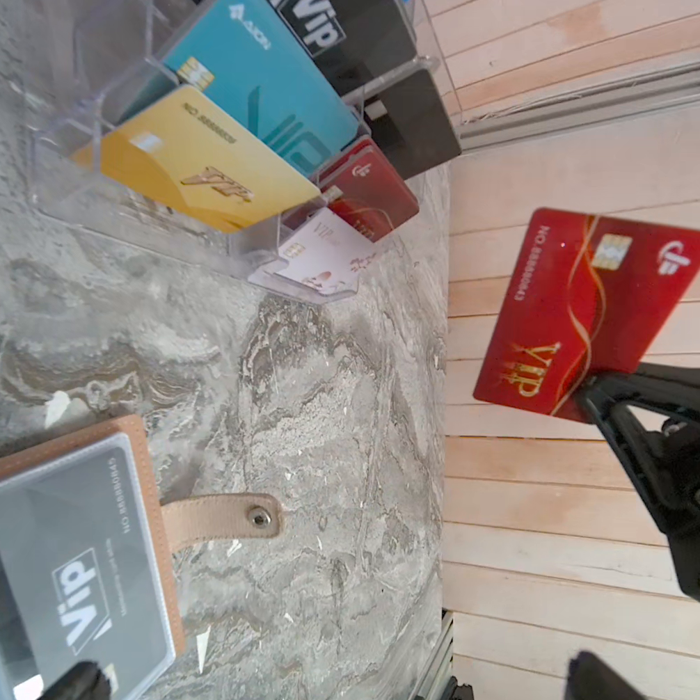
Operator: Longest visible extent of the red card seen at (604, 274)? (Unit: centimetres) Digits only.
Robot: 8.0
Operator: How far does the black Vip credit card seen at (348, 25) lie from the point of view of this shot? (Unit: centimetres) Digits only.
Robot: 16.9
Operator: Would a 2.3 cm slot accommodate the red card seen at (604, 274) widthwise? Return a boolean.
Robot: False
